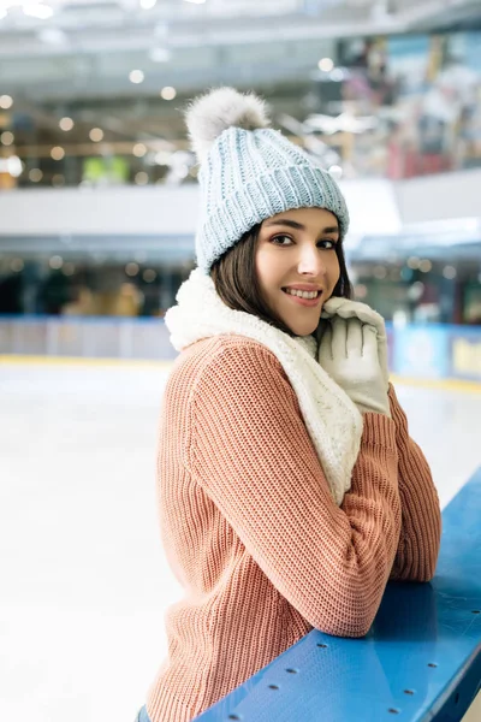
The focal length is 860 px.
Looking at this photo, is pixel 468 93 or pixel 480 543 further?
pixel 468 93

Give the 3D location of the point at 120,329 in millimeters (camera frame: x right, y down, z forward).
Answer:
(-2226, -593, 16062)

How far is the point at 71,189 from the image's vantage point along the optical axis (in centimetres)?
1816

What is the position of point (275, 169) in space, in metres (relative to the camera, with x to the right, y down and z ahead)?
(0.06, -0.30, 1.34)

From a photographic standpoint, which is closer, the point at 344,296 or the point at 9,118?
the point at 344,296

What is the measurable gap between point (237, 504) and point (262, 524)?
4 centimetres

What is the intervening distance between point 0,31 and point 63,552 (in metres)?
16.2

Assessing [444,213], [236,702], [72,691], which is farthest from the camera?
[444,213]

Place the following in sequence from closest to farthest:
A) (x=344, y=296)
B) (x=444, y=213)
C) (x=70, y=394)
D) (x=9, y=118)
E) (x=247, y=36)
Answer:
1. (x=344, y=296)
2. (x=70, y=394)
3. (x=444, y=213)
4. (x=247, y=36)
5. (x=9, y=118)

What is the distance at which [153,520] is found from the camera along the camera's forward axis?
15.9ft

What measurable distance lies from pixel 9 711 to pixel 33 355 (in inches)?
573

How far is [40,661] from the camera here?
2.93 meters

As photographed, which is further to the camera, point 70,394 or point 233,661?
point 70,394

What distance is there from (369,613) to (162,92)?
19.0 meters

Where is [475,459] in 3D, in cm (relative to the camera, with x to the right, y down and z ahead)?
(178, 74, 654)

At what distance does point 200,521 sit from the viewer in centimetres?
127

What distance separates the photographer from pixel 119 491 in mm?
5551

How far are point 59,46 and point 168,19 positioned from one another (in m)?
3.11

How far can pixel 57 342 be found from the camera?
16453mm

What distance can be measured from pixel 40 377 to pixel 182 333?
12.6 m

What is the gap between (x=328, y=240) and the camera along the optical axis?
1.43 meters

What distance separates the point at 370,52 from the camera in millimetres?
16859

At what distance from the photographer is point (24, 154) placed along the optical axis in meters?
19.5
